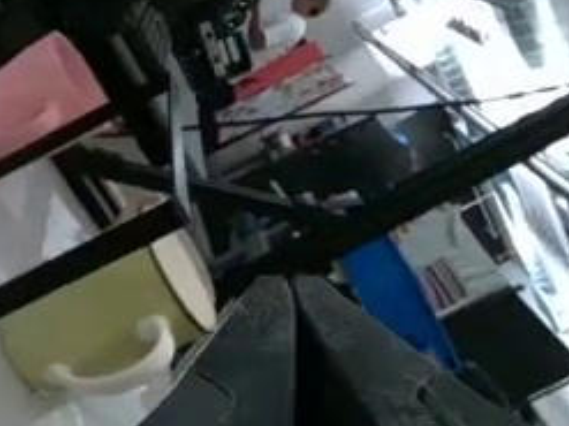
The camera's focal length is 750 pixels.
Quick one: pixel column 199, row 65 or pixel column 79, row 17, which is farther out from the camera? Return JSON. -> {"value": "pixel column 79, row 17"}
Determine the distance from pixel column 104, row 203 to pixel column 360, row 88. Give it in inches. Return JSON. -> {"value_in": 166.4}
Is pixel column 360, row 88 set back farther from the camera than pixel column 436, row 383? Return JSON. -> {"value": true}
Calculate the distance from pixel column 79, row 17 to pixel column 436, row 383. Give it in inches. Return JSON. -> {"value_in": 27.5}
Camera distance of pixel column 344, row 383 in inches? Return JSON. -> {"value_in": 2.9}
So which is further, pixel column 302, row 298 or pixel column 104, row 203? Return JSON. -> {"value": "pixel column 104, row 203"}
